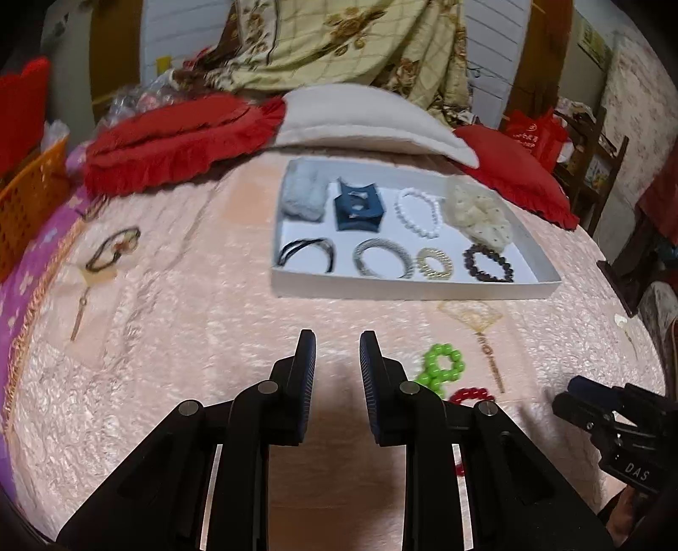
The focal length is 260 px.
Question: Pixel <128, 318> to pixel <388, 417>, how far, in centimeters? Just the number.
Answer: 21.4

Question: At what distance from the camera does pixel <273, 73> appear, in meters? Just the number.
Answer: 0.663

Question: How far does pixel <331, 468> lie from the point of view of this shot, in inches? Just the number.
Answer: 5.0

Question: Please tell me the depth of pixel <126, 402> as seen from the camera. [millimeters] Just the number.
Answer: 123

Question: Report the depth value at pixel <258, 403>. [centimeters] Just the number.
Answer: 6.9

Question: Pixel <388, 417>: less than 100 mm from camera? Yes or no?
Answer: yes

